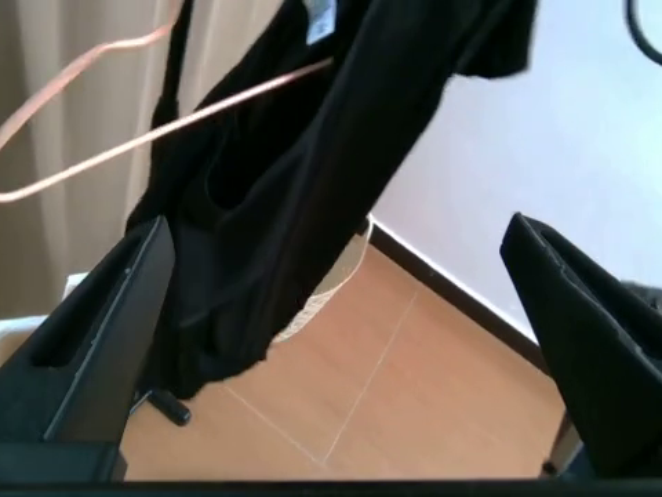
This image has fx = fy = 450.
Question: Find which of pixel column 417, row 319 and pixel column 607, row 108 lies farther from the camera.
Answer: Pixel column 417, row 319

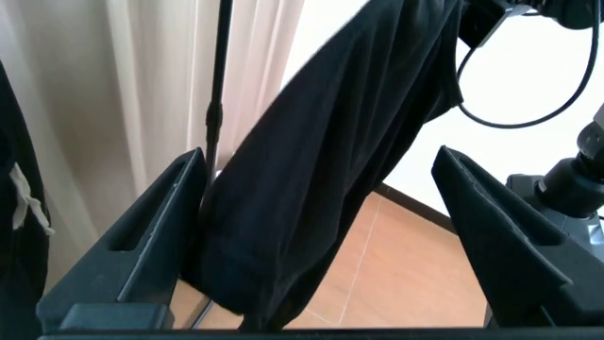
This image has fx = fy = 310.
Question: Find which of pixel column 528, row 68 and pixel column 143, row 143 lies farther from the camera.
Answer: Pixel column 528, row 68

